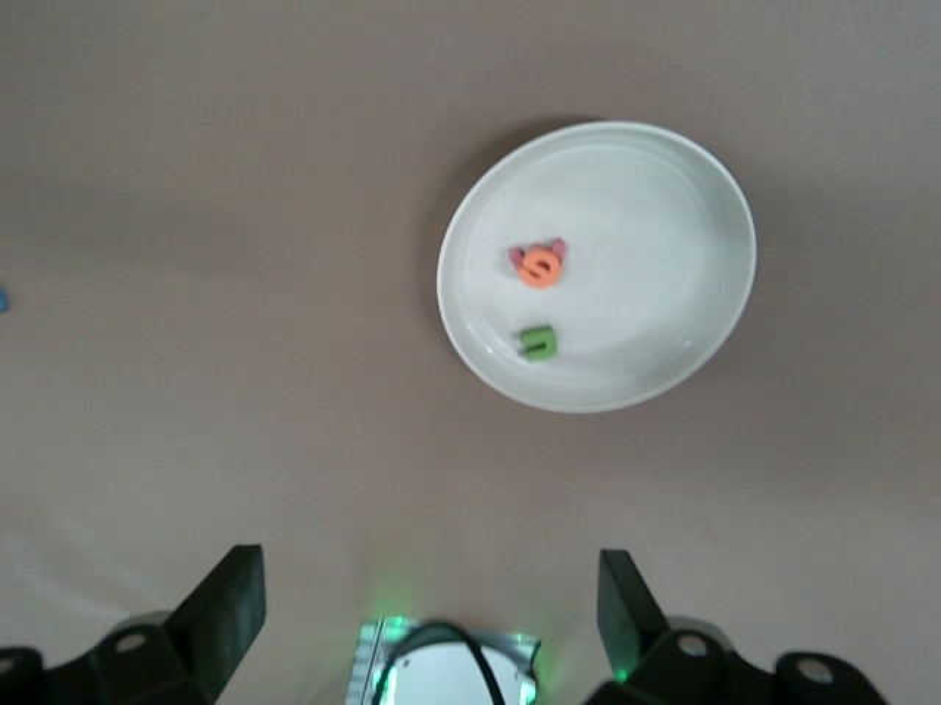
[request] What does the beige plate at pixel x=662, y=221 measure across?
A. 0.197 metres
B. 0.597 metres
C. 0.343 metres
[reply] A. 0.197 metres
